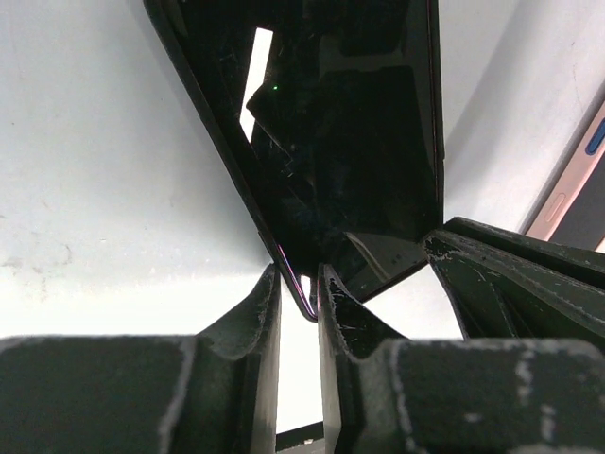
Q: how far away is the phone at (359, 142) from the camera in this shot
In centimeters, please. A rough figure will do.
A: 13 centimeters
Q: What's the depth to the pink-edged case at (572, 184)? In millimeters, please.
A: 191 millimeters
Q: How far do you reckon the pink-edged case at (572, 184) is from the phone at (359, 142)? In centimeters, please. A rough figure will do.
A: 13 centimeters
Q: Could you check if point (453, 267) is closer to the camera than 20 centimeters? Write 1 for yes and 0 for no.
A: 1
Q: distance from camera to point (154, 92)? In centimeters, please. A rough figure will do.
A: 10 centimeters
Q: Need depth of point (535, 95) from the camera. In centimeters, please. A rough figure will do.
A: 16 centimeters
